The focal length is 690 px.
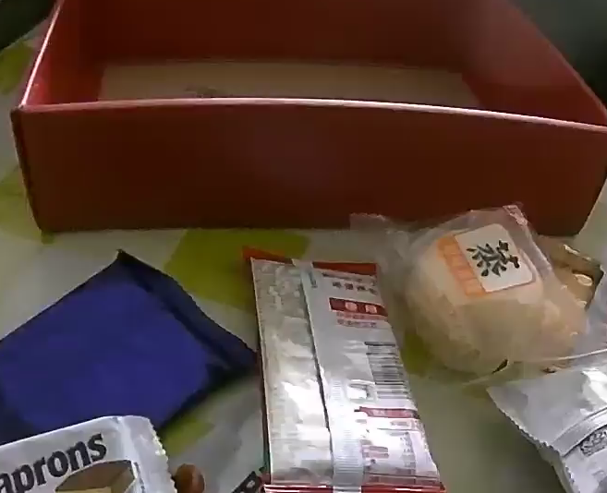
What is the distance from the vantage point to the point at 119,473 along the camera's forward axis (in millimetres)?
212

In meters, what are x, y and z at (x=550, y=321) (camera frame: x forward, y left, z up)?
(0.261, -0.098, -0.026)

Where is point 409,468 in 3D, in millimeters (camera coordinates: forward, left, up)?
(221, -37, -72)

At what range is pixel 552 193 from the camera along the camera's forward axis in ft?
1.105

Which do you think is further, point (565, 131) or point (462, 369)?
point (565, 131)

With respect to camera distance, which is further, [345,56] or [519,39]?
[345,56]

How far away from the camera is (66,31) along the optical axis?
14.35 inches

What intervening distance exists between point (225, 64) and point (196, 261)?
0.190m

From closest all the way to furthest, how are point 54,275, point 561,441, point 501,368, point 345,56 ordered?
point 561,441 < point 501,368 < point 54,275 < point 345,56

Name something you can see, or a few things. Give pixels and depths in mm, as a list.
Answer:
- silver-red packet (335, 380): 246 mm
- empty red box (289, 157): 307 mm
- blue packet (95, 357): 255 mm
- wrapped bun (482, 287): 268 mm

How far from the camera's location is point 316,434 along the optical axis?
223mm

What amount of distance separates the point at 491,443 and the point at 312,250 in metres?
0.123

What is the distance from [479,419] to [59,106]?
0.216m

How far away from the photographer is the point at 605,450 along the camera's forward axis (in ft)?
0.735

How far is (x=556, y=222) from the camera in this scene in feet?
1.154

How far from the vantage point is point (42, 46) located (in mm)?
314

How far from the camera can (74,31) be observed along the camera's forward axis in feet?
1.260

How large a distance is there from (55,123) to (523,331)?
207mm
